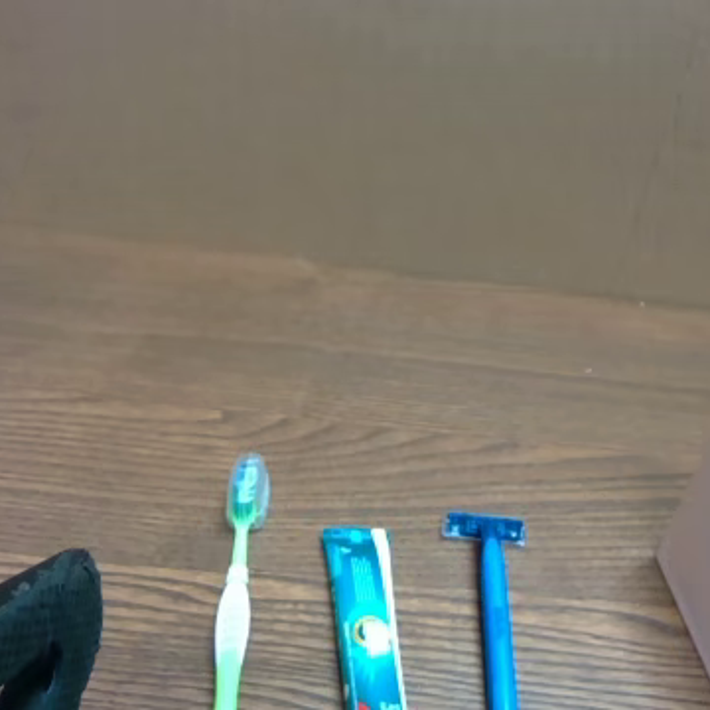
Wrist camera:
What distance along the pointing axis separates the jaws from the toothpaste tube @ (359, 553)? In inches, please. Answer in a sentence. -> Along the tool axis, the toothpaste tube @ (359, 553) sits beyond the tool tip by 6.2 inches.
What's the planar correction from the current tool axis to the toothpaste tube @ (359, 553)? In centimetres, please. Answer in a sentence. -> The alignment correction needed for the toothpaste tube @ (359, 553) in the gripper frame is 2.8 centimetres left and 14.3 centimetres down.
